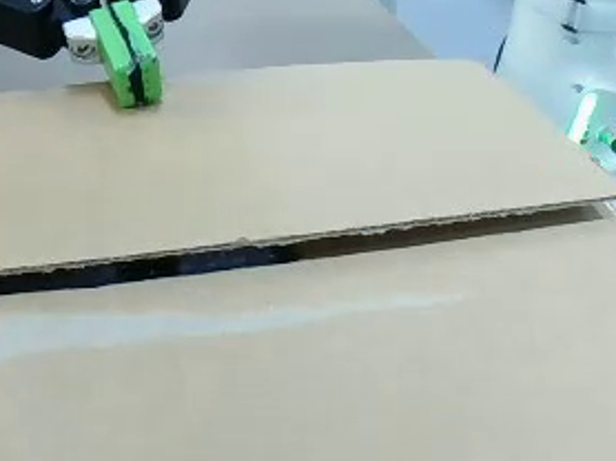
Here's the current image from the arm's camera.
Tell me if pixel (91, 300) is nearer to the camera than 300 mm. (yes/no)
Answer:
Yes.
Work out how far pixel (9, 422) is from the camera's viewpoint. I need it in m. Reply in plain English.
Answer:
Looking through the camera, pixel (9, 422) is about 0.164 m away.
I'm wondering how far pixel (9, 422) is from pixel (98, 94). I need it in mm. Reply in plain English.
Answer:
Measured point to point, pixel (98, 94) and pixel (9, 422) are 166 mm apart.
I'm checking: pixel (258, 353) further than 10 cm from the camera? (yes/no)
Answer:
Yes.
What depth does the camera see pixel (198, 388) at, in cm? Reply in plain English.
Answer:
Pixel (198, 388) has a depth from the camera of 17.9 cm.
